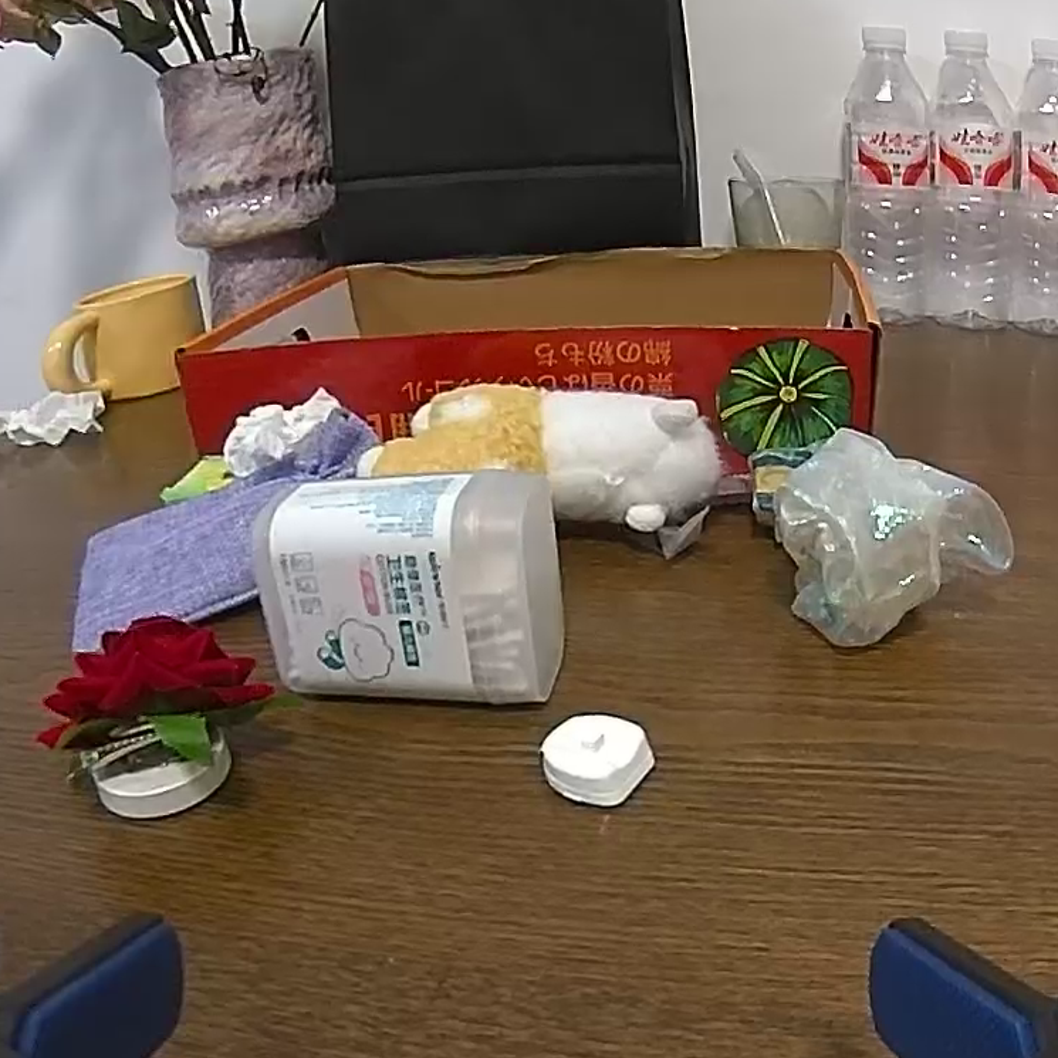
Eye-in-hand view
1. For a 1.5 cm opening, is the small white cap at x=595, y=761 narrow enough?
no
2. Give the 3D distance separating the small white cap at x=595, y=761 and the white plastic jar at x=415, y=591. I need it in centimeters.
7.1 cm
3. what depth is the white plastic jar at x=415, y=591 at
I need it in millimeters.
297 mm
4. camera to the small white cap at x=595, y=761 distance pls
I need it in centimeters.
27.8 cm
